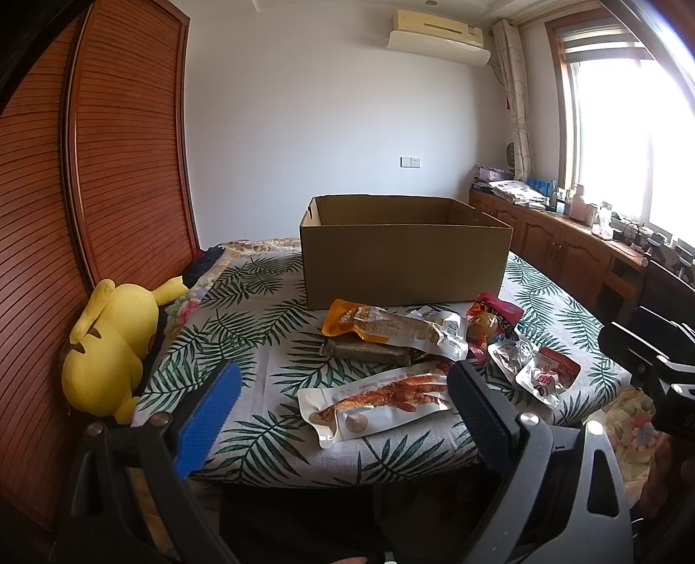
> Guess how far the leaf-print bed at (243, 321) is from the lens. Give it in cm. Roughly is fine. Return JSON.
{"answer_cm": 35}
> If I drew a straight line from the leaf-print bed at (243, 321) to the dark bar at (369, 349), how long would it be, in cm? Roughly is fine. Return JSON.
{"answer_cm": 18}
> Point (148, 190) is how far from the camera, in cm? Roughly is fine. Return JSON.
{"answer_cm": 78}
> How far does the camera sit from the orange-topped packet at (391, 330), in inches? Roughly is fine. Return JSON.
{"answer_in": 11}
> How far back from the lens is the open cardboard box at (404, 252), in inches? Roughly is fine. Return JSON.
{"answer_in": 13}
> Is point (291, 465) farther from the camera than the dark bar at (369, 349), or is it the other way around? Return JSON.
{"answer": "dark bar at (369, 349)"}
